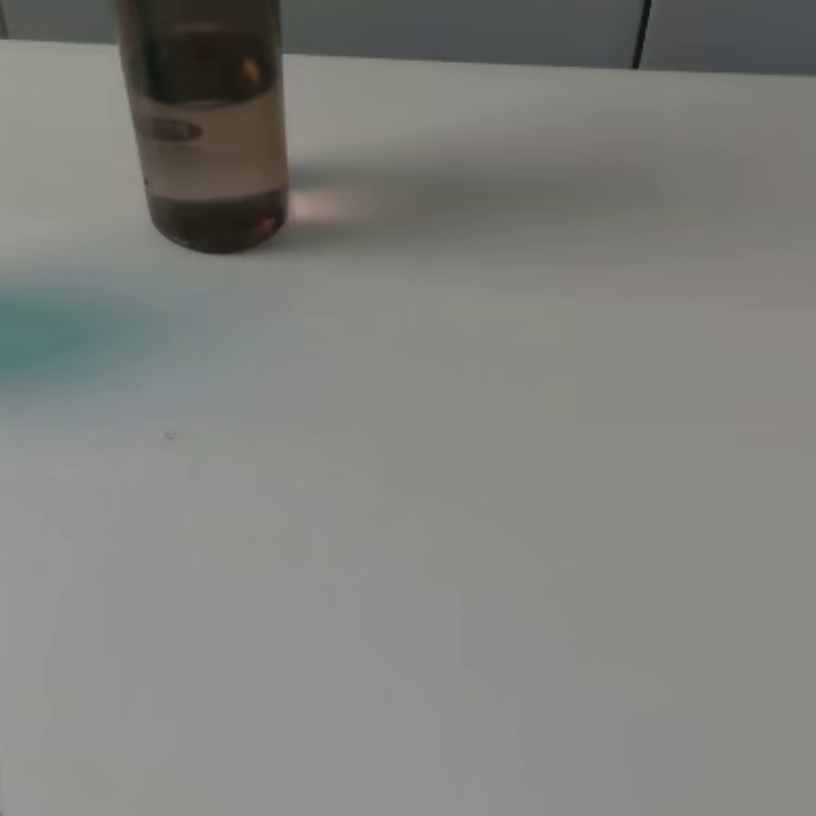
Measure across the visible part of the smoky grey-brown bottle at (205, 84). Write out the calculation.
True size ≈ 6.1 cm
Opposite edges: (128, 89), (282, 81)
Size in the image = √((282 - 128)² + (89 - 81)²) = 154 px
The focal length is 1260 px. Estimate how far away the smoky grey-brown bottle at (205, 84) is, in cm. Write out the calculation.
Depth = focal length · true size / size in the image = 1260 · 6.1 / 154 = 49.9 cm
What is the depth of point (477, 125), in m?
0.63
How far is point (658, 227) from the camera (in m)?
0.58
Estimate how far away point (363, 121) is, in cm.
62.4
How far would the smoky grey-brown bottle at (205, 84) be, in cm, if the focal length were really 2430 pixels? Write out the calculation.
Depth = focal length · true size / size in the image = 2430 · 6.1 / 154 = 96.3 cm
